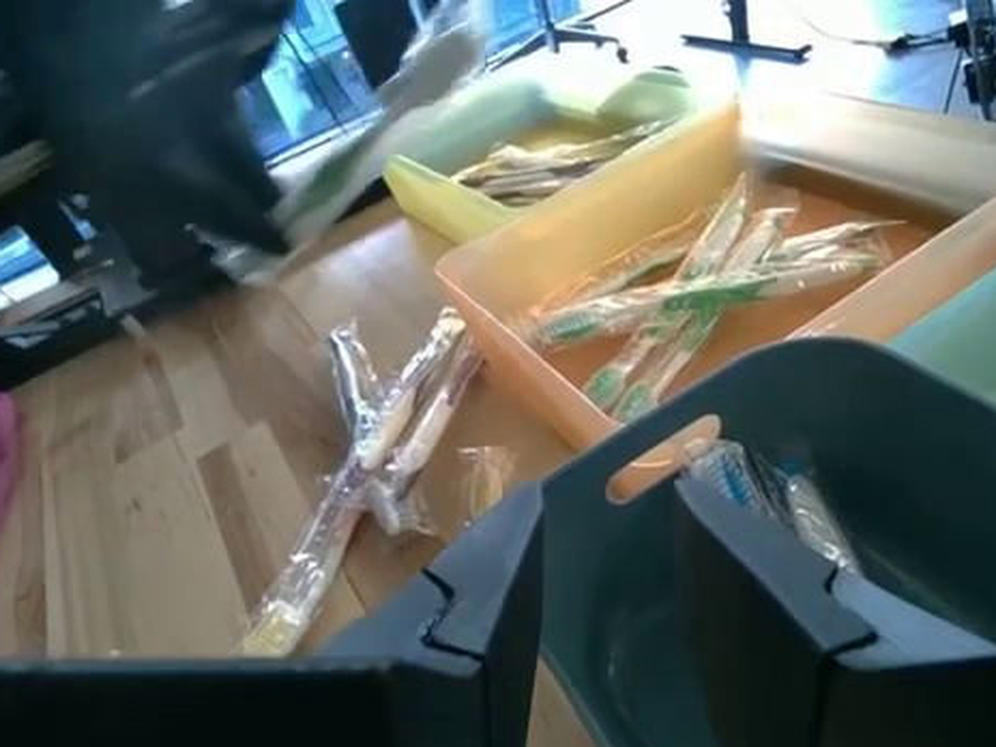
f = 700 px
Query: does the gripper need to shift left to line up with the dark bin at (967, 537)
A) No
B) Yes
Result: A)
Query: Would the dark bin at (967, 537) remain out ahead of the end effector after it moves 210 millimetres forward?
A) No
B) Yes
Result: A)
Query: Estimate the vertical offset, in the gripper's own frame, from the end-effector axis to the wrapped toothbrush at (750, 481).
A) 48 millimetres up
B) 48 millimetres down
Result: B)
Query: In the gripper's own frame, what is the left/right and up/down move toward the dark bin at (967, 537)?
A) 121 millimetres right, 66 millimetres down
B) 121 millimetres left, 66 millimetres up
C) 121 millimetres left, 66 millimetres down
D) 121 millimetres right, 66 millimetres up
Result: A)
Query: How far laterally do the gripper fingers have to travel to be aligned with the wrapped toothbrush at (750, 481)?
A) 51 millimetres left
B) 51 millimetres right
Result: B)
